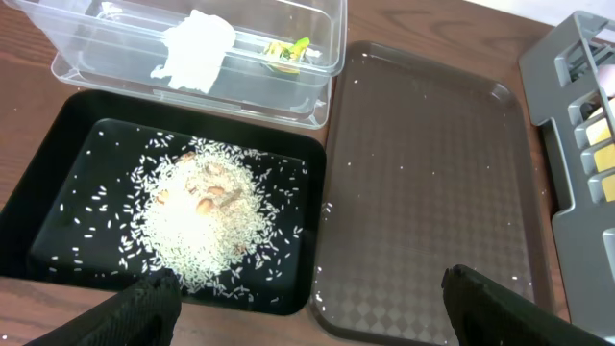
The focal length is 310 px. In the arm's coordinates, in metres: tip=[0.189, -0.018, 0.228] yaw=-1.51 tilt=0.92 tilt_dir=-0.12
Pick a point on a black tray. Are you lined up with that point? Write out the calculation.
Black tray: at (84, 160)
Where the gripper would land if lowered vertically: (251, 307)
Offset right in the picture ≈ -0.186 m
Offset up in the picture ≈ 0.139 m
Picture right, in the arm's axes = (cos(yaw), sin(yaw)) = (cos(-1.51), sin(-1.51)) = (0.061, -0.998)
Picture up, in the arm's axes = (-sin(yaw), cos(yaw)) = (0.998, 0.061)
Move = offset right × picture right + offset up × picture up = -0.186 × (0.061, -0.998) + 0.139 × (0.998, 0.061) = (0.127, 0.194) m
New position = tip + move = (0.189, -0.018) + (0.127, 0.194) = (0.316, 0.176) m
Length of the move = √(0.127² + 0.194²) = 0.232 m
Lined up (within 0.02 m)? 0.232 ≥ 0.02, so no
